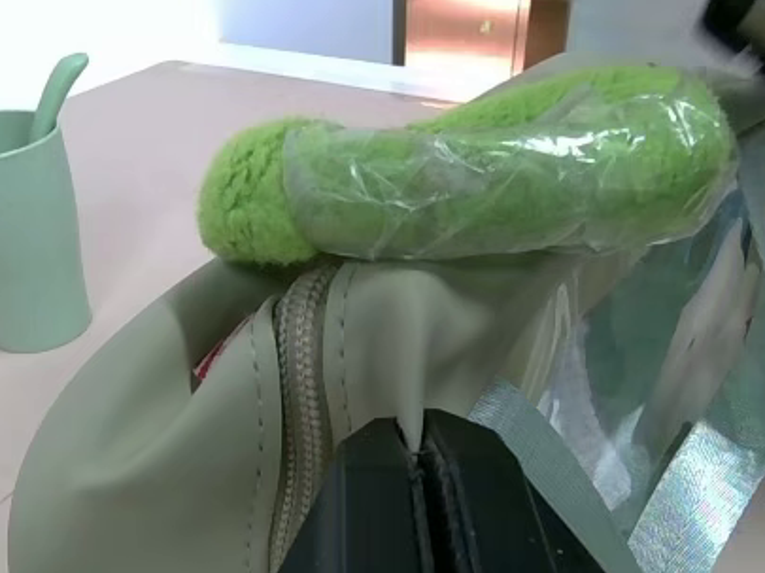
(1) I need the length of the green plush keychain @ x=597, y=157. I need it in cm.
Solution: About 7.6 centimetres.
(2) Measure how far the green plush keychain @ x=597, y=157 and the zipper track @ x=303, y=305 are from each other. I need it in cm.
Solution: About 4.5 centimetres, straight-line.
